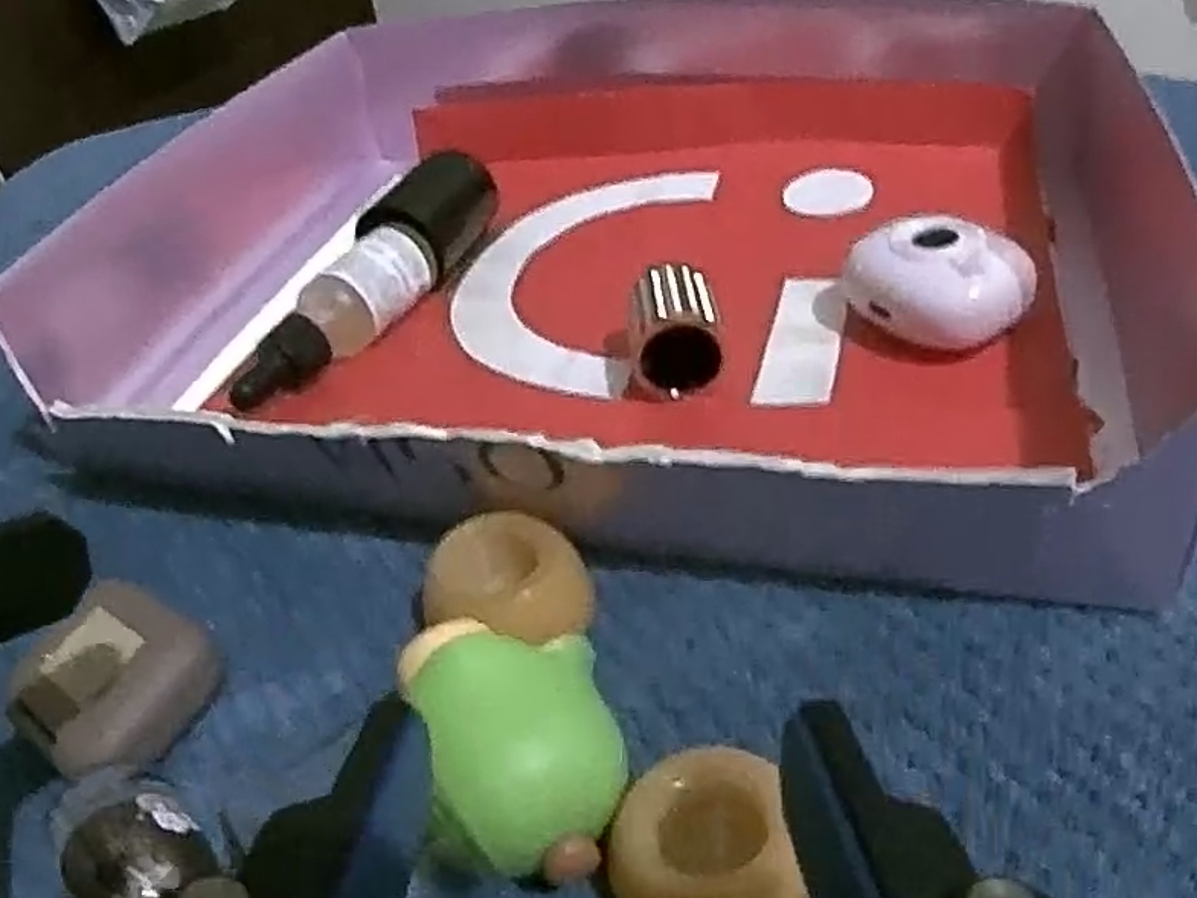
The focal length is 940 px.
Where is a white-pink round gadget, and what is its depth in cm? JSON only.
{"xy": [933, 279], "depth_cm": 22.6}
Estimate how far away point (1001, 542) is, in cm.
16.6
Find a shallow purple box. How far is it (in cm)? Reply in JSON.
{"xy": [121, 320], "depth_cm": 28.4}
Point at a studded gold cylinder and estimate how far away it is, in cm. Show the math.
Position in the image: (671, 328)
Edge pixels: (667, 264), (679, 396)
Size in the image = √((679 - 667)² + (396 - 264)²) = 133 px
Physical size ≈ 3.6 cm
Depth = focal length × physical size / size in the image = 940 × 3.6 / 133 = 25.4 cm
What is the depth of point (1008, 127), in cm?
30.7
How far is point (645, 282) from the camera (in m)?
0.247
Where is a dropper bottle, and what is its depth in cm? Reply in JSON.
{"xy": [433, 217], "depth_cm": 29.7}
